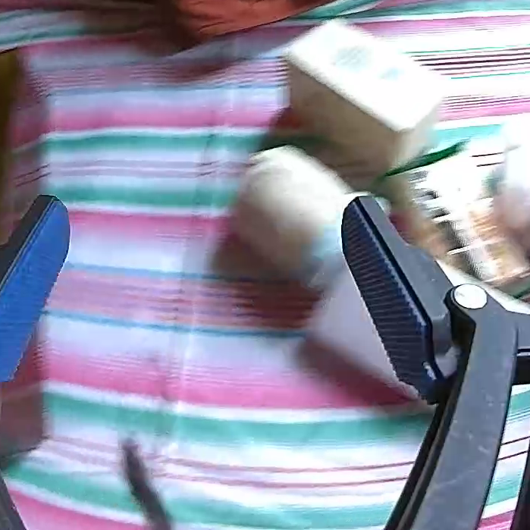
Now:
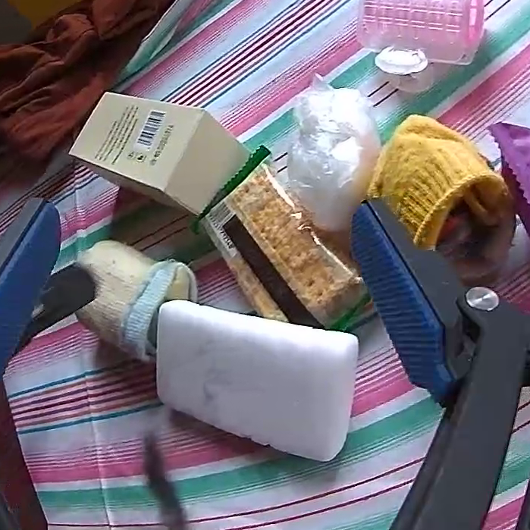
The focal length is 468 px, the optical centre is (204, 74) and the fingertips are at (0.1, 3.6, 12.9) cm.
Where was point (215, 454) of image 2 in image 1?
[340, 401]
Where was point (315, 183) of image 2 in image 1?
[520, 190]
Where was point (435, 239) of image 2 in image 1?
out of view
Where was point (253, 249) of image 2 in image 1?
[443, 219]
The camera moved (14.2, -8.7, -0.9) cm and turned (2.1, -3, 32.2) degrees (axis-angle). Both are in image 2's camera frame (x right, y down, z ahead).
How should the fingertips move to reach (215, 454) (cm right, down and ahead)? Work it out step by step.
Match in image 1: (340, 401)
Lens distortion: too large to triangulate
Depth ≈ 17.3 cm
Right of the camera ≈ 0.5 cm
Down from the camera ≈ 18.7 cm
From the fingertips = (right, down, depth) - fingertips = (0.5, 18.7, 17.3) - (0.1, 3.6, 12.9) = (0.4, 15.1, 4.4) cm
If I closed now, would that point be between the fingertips? no
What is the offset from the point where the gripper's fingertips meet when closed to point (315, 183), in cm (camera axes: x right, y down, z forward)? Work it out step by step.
Match in image 1: (520, 190)
Lens distortion: too large to triangulate
Depth ≈ 20.2 cm
Right of the camera ≈ 5.0 cm
Down from the camera ≈ 4.9 cm
From the fingertips = (right, down, depth) - fingertips = (5.0, 4.9, 20.2) - (0.1, 3.6, 12.9) = (4.9, 1.3, 7.3) cm
If I closed now, would that point be between the fingertips? no
